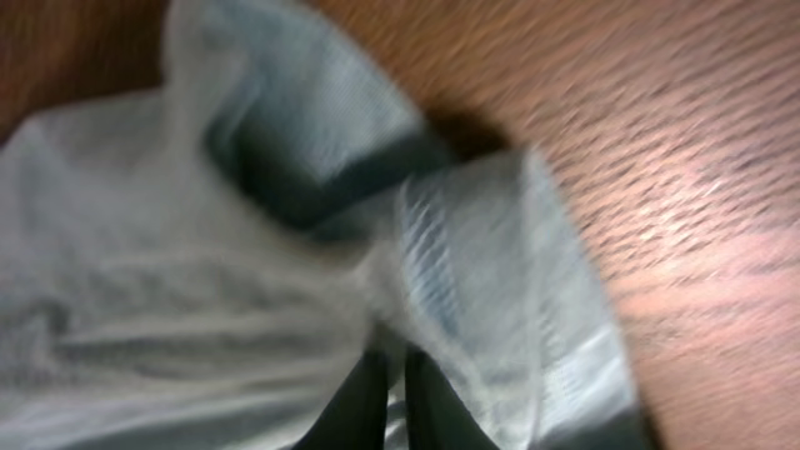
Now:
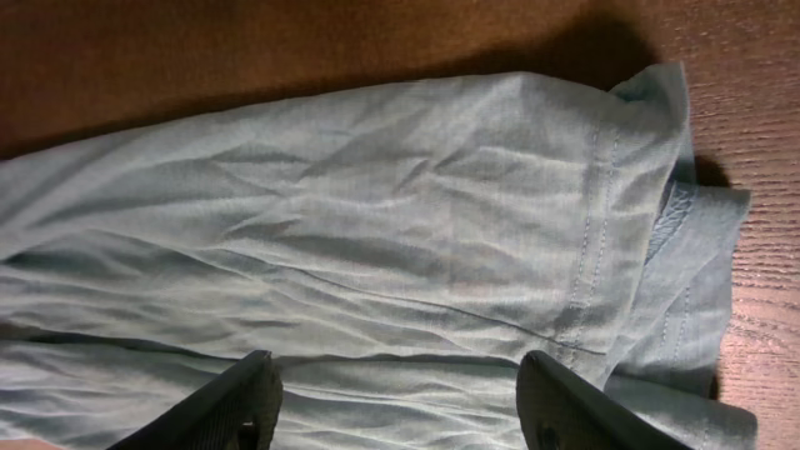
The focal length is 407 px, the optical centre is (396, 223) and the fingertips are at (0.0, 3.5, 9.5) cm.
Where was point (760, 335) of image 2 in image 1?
[667, 333]
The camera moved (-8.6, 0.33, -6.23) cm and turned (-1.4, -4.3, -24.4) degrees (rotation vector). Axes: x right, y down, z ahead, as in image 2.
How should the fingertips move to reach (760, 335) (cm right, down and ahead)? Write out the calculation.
Same point in image 1: (667, 333)
Lens distortion: small
With the camera's turn undone = (667, 333) rotated by (1.4, 4.3, 24.4) degrees = (637, 440)
Shift in x = 637 − 760 = -123 px
Pixels from centre = 637 − 396 = 241 px
Depth = (focal length × move right − pixels from centre × move ahead) / shift = (407 × (-8.6) − 241 × (-6.23)) / (-123) = (-3500.2 − (-1501.43)) / (-123) = -1998.77 / (-123) = 16.3 cm
Right of the camera ≈ 14.8 cm
Down from the camera ≈ 4.6 cm
Offset = (right, down, depth) − fingertips = (14.8, 4.6, 16.3) − (0.0, 3.5, 9.5) = (14.8, 1.1, 6.8) cm
Between the fingers? no
